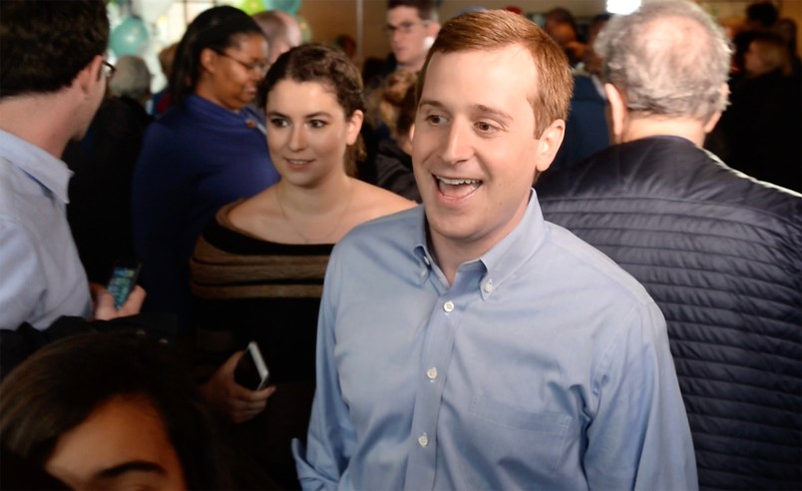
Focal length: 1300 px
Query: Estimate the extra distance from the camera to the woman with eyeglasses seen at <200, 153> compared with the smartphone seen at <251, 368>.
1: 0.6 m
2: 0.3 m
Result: 1
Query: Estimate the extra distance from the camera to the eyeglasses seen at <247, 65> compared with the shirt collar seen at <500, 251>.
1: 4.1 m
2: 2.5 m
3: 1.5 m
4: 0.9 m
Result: 4
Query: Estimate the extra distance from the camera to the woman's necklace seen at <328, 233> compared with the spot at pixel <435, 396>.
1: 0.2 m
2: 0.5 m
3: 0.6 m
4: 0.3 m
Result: 2
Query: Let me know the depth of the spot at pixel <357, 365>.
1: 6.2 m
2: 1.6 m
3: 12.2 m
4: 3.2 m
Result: 2
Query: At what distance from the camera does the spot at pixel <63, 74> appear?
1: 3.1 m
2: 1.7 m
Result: 2
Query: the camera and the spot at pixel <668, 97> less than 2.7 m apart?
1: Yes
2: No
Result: 1
